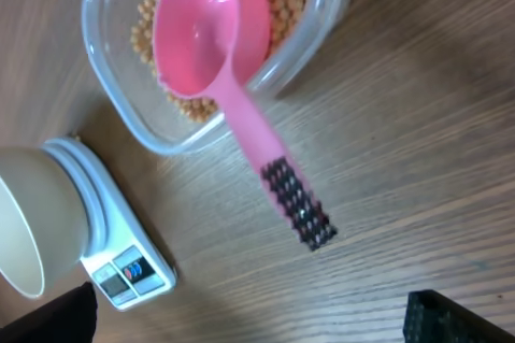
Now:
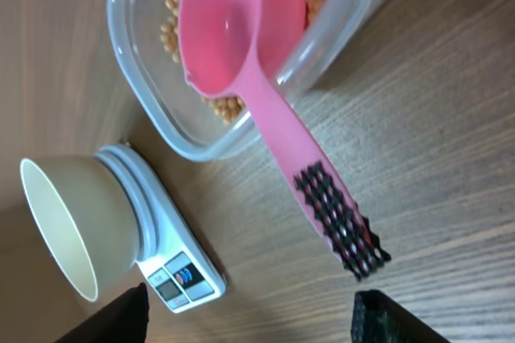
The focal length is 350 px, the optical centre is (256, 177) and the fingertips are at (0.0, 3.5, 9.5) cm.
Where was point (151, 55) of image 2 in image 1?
[122, 54]
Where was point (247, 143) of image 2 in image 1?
[214, 140]
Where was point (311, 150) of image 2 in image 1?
[277, 147]
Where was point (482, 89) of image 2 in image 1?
[404, 106]
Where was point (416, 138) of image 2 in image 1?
[353, 142]
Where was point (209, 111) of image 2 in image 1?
[174, 110]
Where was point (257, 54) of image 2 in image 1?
[232, 63]
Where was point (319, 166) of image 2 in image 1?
[283, 160]
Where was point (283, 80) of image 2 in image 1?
[254, 88]
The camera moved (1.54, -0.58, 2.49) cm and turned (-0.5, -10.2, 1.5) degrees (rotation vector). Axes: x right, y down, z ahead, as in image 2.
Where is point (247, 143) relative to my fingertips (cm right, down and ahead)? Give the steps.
In image 1: (214, 140)
Lens distortion: small
Without the rotation = (214, 140) rotated by (0.5, 10.2, -1.5) degrees = (276, 137)
Disparity in x = 276 - 247 = 29 px
Pixels from centre = 276 - 256 = 20 px
Depth = (focal length * move right - pixels from centre * move ahead) / disparity = (350 * 1.54 - 20 * 2.49) / 29 = (539 - 49.8) / 29 = 489.2 / 29 = 16.9 cm
Right of the camera = (x - centre x) * depth / focal length = (247 - 256) * 16.9 / 350 = -0.4 cm
Down from the camera = (y - centre y) * depth / focal length = (143 - 177) * 16.9 / 350 = -1.6 cm
From the fingertips = (right, down, depth) - fingertips = (-0.4, -1.6, 16.9) - (0.0, 3.5, 9.5) = (-0.4, -5.1, 7.4) cm
If I closed now, would that point be between the fingertips? no
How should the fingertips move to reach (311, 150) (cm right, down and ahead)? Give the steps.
In image 1: (277, 147)
Lens distortion: small
Without the rotation = (277, 147) rotated by (0.5, 10.2, -1.5) degrees = (340, 142)
Disparity in x = 340 - 311 = 29 px
Pixels from centre = 340 - 256 = 84 px
Depth = (focal length * move right - pixels from centre * move ahead) / disparity = (350 * 1.54 - 84 * 2.49) / 29 = (539 - 209.16) / 29 = 329.84 / 29 = 11.4 cm
Right of the camera = (x - centre x) * depth / focal length = (311 - 256) * 11.4 / 350 = 1.8 cm
Down from the camera = (y - centre y) * depth / focal length = (150 - 177) * 11.4 / 350 = -0.9 cm
From the fingertips = (right, down, depth) - fingertips = (1.8, -0.9, 11.4) - (0.0, 3.5, 9.5) = (1.8, -4.4, 1.9) cm
If I closed now, would that point be between the fingertips? no
